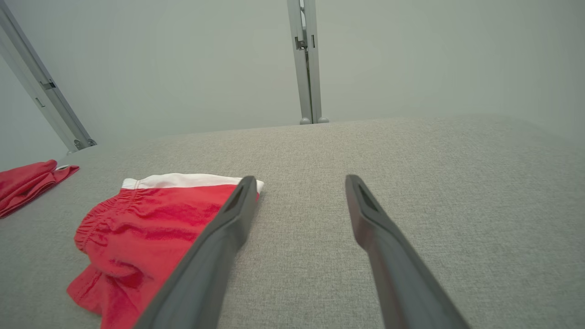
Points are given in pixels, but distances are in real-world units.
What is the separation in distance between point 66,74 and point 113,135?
278 millimetres

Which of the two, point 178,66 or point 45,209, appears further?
point 178,66

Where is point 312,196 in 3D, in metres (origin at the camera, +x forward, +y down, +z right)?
(0.278, 0.040, 0.026)

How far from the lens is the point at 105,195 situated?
34.3 centimetres

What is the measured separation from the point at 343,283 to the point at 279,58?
2.304 feet

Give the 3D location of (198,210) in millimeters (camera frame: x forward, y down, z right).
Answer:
(230, 48, -96)

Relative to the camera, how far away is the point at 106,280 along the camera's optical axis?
0.189m

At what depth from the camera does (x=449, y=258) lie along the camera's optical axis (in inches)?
7.78

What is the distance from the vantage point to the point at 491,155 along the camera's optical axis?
0.308 metres

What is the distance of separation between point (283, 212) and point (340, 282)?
98 mm

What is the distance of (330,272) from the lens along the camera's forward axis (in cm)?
20.3

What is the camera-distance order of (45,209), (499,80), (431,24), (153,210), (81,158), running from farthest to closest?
(499,80)
(431,24)
(81,158)
(45,209)
(153,210)

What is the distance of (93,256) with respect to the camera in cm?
19.0

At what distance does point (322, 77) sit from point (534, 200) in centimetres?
62.4

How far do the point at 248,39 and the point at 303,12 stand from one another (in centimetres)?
18.6

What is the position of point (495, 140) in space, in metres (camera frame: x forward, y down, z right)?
(0.340, -0.037, 0.315)

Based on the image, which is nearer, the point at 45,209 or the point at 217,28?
the point at 45,209

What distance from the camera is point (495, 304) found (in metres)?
0.166

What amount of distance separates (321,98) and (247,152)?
47.7 cm

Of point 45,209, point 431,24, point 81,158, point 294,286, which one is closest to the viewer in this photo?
point 294,286

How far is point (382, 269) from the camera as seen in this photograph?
0.222ft

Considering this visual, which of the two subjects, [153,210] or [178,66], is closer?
[153,210]

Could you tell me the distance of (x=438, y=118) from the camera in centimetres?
43.3
